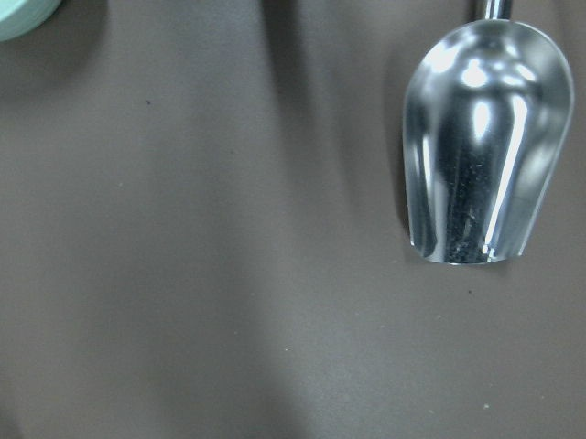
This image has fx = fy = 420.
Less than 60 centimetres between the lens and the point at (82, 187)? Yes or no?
yes

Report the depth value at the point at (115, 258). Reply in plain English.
The point at (115, 258) sits about 29.1 centimetres away.

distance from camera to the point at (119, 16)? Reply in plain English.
I'd estimate 28.5 centimetres.

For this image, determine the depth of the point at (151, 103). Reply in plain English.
Maybe 28.7 centimetres.

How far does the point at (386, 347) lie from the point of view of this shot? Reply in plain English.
Maybe 29.3 centimetres.

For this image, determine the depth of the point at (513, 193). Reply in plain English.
Maybe 26.4 centimetres.

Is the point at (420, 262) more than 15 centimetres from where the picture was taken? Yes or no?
yes

